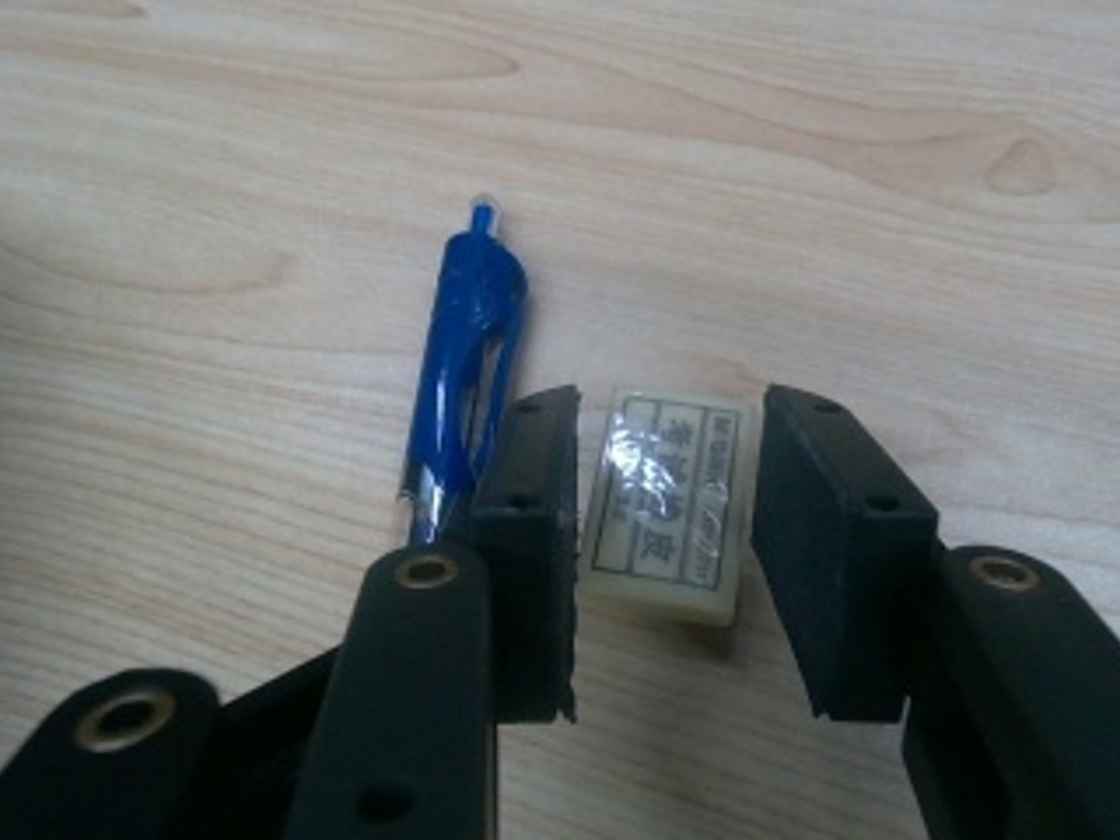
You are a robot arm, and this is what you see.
Judging from the image, the small eraser is about 32 millimeters long.
The physical width of the small eraser comes out to 22 millimeters.
The distance from the camera to the blue pen is 131 millimeters.
